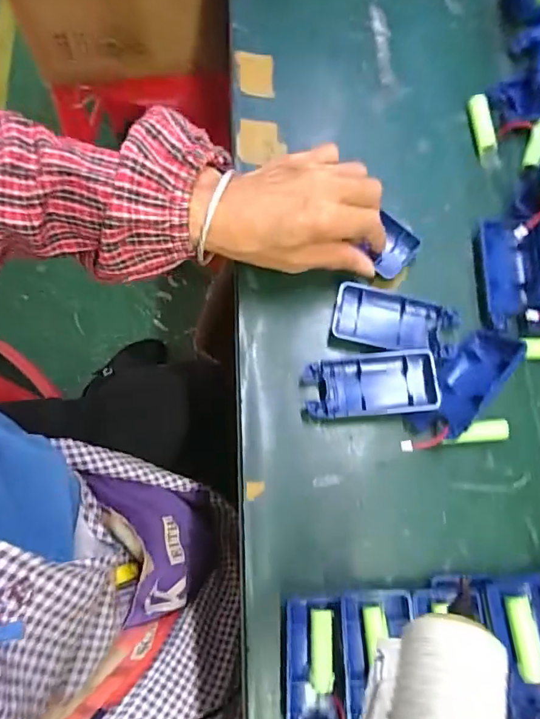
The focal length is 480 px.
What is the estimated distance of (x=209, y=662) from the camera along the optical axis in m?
0.472

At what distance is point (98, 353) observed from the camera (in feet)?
3.635

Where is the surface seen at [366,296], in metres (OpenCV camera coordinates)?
(0.075, -0.045, 0.378)

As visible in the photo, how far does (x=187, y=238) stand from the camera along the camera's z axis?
1.094 feet

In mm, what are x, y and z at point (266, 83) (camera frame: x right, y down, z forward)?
(-3, -235, 456)

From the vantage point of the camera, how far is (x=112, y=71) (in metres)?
0.768

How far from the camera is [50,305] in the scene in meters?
1.134

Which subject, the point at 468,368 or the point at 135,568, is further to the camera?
the point at 135,568

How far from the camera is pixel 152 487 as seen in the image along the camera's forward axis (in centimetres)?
53.1

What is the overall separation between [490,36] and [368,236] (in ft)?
0.862

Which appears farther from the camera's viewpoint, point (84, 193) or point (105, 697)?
point (105, 697)

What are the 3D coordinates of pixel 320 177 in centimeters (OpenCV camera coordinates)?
(3.4, -11.6, 33.4)

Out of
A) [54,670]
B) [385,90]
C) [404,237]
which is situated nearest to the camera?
[54,670]

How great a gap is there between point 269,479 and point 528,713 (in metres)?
0.221

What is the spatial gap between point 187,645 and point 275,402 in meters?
0.309

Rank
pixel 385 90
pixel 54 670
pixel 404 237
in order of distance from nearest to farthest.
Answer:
pixel 54 670, pixel 404 237, pixel 385 90

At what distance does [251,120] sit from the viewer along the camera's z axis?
1.451ft

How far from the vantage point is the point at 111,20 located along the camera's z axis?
703 millimetres

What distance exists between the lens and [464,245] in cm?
41.2

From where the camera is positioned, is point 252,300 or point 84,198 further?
point 252,300

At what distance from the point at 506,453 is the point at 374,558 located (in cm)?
12.8

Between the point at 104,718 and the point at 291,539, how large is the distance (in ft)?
0.901
